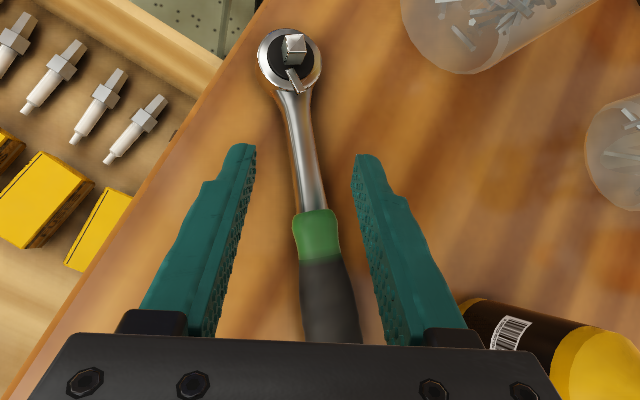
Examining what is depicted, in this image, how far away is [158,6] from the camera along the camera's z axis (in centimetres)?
106.1

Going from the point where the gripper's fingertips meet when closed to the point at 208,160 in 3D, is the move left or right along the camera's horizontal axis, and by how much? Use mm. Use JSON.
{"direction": "left", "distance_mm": 51}

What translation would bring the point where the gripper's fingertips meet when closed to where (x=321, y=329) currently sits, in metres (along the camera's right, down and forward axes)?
(0.008, 0.078, 0.005)

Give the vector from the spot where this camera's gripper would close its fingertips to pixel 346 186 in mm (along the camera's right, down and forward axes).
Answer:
(22, 8, 38)

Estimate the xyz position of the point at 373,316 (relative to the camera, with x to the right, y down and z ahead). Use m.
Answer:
(0.030, 0.065, 0.202)

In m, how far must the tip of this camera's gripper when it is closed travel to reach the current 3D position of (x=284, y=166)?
0.032

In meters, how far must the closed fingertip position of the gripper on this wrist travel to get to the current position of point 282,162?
0.033

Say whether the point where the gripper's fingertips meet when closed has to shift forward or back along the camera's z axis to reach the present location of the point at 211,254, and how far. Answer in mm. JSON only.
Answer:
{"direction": "back", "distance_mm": 73}

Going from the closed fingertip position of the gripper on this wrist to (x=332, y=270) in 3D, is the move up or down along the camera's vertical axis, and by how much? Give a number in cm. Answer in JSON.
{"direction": "down", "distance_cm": 5.1}

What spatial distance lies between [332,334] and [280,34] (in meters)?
0.152

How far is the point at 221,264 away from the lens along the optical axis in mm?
95

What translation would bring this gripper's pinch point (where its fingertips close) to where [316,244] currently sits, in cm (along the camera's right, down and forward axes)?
(0.5, 3.8, 1.1)

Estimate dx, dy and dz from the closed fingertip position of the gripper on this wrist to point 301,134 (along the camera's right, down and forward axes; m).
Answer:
(-0.002, -0.018, 0.017)

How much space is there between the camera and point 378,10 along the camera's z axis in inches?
8.66

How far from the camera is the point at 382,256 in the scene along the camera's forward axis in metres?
0.107

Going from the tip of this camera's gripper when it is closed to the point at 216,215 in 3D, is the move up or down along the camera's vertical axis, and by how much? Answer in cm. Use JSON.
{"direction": "down", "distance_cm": 2.1}

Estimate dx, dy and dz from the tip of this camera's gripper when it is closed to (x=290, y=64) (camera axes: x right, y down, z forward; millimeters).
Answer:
(-8, -52, 14)

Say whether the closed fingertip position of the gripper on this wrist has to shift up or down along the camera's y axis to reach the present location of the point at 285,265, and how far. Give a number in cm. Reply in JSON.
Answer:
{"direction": "down", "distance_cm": 5.1}
